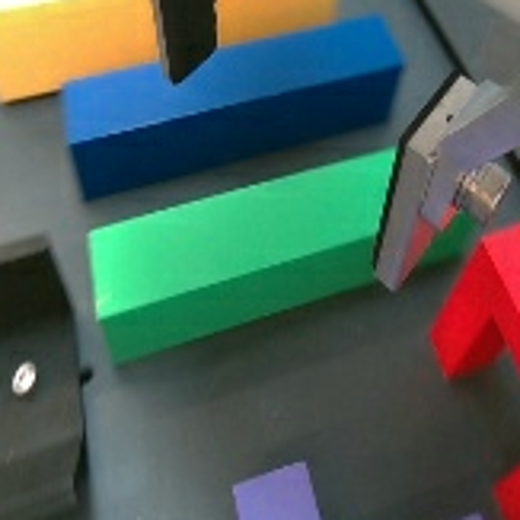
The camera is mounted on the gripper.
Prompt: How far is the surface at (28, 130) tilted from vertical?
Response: approx. 90°

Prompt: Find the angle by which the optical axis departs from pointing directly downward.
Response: approx. 33°

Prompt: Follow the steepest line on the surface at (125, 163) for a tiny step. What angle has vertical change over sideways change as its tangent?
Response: approx. 90°

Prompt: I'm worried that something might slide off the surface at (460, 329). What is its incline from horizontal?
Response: approx. 90°

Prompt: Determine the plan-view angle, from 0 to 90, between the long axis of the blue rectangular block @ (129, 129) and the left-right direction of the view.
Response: approx. 18°

